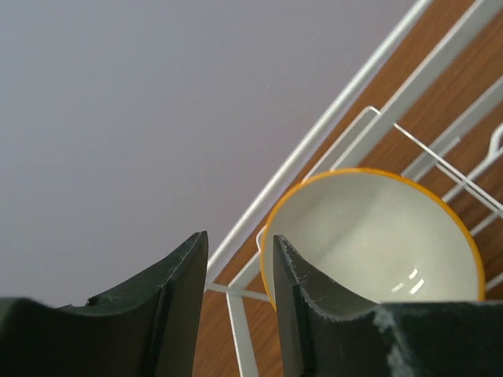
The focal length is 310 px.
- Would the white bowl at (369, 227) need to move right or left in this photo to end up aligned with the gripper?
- left
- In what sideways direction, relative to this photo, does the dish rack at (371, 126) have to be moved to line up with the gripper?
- left
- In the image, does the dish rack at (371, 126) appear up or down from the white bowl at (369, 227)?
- up
